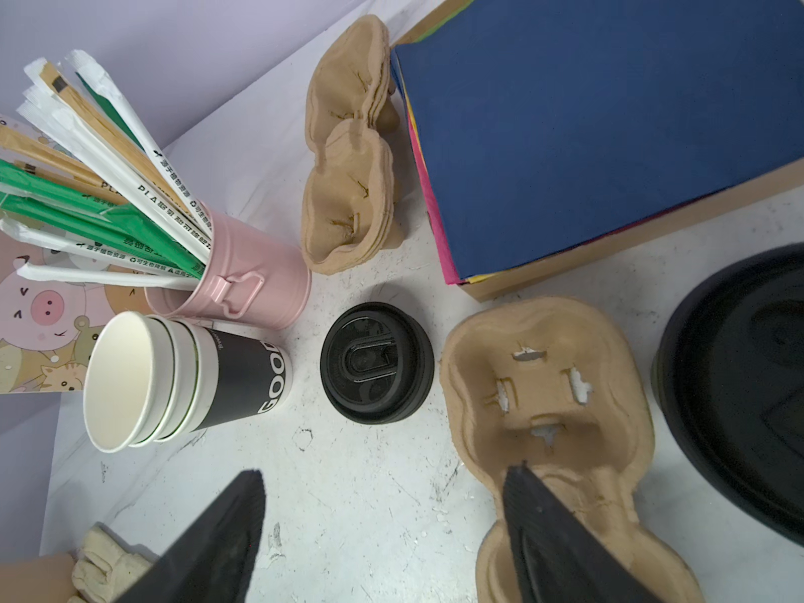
The straight-line distance between the gripper tips and the black lid located at 759,382 is 0.12 meters.
Compared with the jaws, the cardboard box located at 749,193 is off to the right.
Relative to where the jaws point in the wrist view, the cardboard box is 0.05 meters up.
